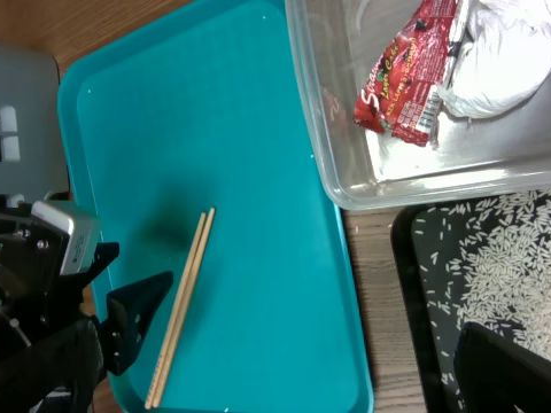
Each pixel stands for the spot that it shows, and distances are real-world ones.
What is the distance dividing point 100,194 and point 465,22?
39.4 cm

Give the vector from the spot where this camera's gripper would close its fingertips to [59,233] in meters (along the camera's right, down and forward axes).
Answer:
(-0.138, -0.017, 0.141)

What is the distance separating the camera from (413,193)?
0.840 feet

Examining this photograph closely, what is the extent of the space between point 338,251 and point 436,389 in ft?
0.434

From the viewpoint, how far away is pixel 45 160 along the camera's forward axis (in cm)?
42.9

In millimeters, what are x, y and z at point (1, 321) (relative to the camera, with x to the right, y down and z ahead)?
(-177, 75, 239)

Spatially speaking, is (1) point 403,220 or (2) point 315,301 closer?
(1) point 403,220

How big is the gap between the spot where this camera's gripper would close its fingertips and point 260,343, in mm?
283

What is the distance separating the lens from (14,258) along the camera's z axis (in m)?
0.249

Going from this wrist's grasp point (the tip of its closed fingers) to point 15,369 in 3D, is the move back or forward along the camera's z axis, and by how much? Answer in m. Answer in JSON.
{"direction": "back", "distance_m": 0.028}

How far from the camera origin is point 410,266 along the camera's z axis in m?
0.295

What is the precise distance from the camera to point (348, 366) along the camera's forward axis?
1.067 ft

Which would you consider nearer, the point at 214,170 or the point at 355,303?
the point at 355,303

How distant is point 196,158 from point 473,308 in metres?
0.277

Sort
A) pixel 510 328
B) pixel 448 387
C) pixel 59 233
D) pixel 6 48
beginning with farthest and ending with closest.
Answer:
pixel 6 48 → pixel 448 387 → pixel 510 328 → pixel 59 233

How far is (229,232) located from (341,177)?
0.173 m

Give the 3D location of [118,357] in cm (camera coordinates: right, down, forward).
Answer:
(-11.7, 11.3, 27.7)

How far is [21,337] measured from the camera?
0.240m

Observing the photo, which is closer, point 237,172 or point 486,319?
point 486,319

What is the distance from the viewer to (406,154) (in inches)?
11.52

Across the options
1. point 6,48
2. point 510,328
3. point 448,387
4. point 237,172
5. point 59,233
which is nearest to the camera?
point 59,233

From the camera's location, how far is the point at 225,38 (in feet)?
1.148

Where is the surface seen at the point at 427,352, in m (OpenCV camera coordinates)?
(0.121, 0.116, 0.294)

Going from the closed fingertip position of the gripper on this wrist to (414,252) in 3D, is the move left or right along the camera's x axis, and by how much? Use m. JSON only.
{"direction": "right", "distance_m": 0.110}

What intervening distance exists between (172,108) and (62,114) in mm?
144

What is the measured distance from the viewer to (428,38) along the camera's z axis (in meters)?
0.251
